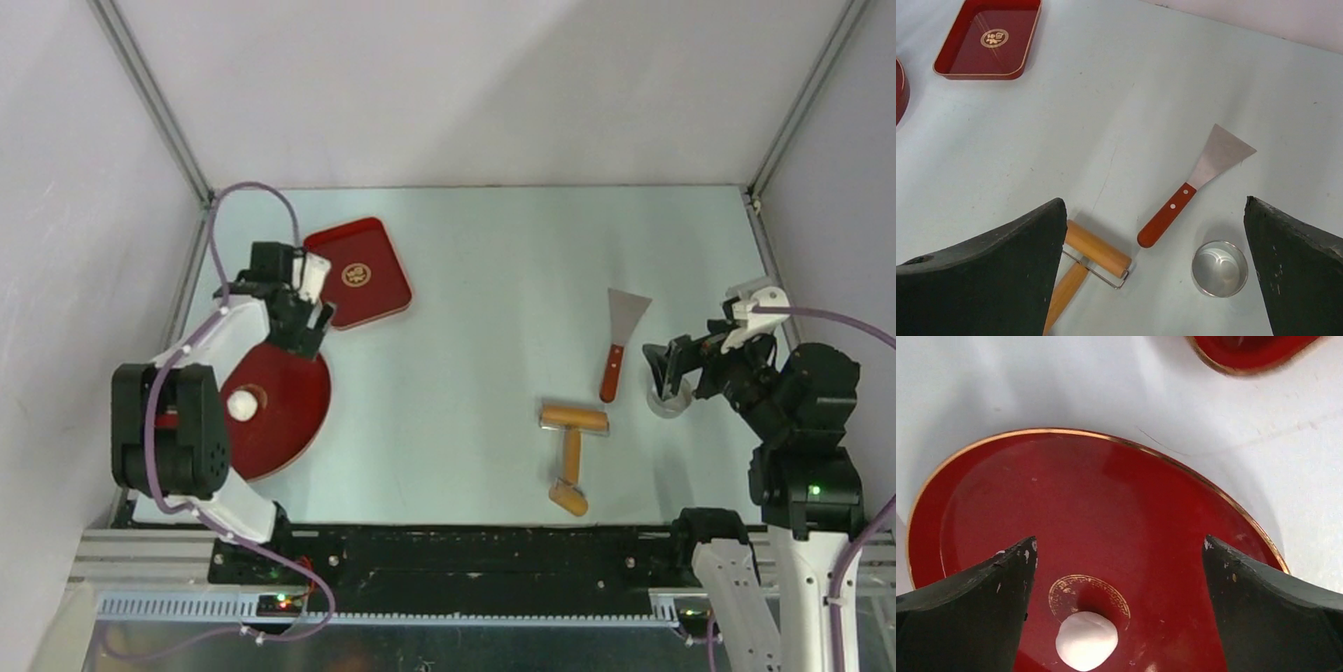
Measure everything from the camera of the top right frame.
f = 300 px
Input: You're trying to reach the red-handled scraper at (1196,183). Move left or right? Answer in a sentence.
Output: Relative to my fingers, the red-handled scraper at (1196,183) is on my right.
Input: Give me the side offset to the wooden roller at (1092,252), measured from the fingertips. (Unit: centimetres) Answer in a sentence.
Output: Seen from the wrist camera, the wooden roller at (1092,252) is offset from the fingertips by 8.3 cm left.
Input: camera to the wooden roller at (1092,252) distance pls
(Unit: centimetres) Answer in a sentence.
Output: From the lens, the wooden roller at (1092,252) is about 38.8 cm away.
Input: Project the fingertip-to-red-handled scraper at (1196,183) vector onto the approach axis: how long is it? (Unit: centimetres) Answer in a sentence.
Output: The approach-axis offset between the TCP and the red-handled scraper at (1196,183) is 19.4 cm.
